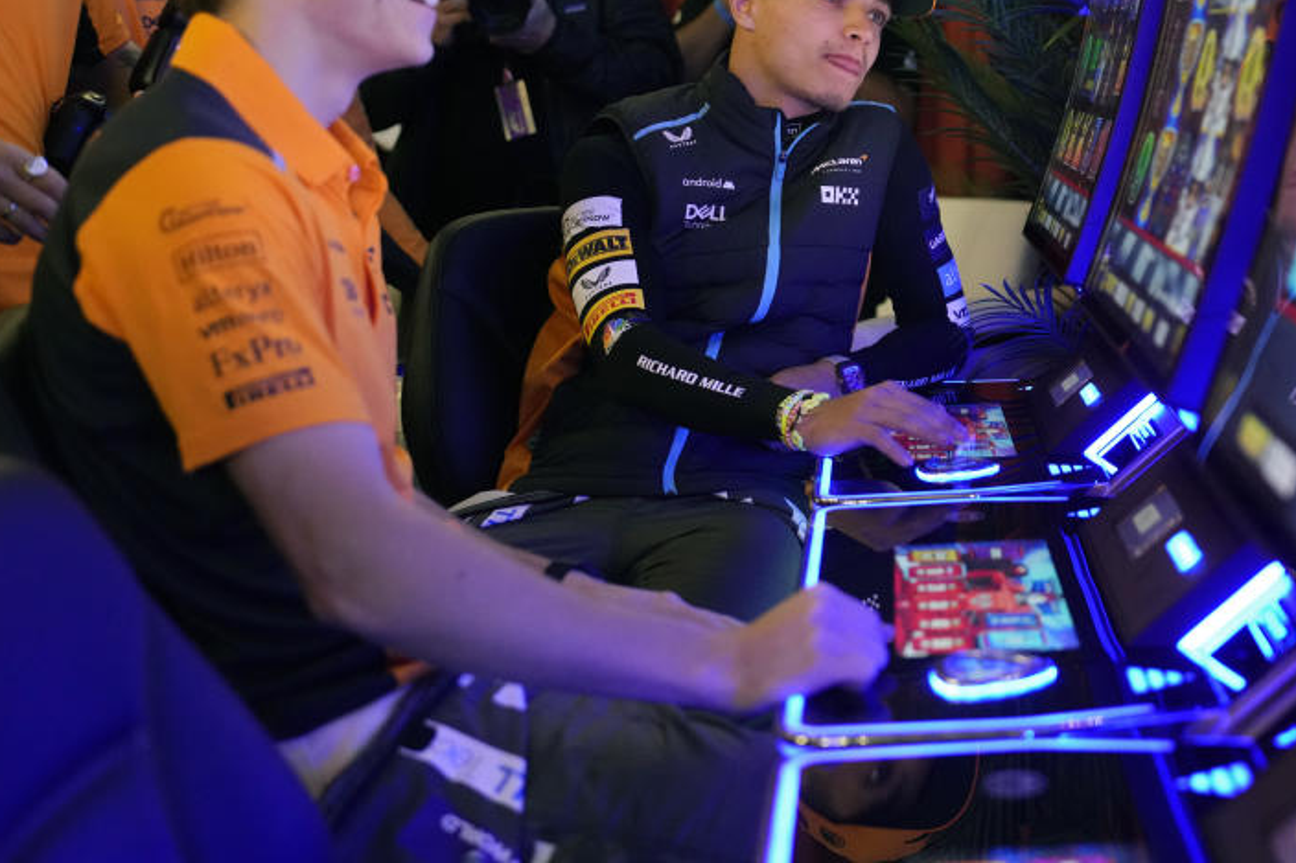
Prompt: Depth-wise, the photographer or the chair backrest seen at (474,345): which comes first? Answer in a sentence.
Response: Looking at the photographer and the chair backrest seen at (474,345), what sits nearer the lens is the chair backrest.

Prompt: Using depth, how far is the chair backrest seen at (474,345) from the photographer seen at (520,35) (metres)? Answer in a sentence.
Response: The real-world distance between the chair backrest seen at (474,345) and the photographer seen at (520,35) is approximately 0.7 meters.

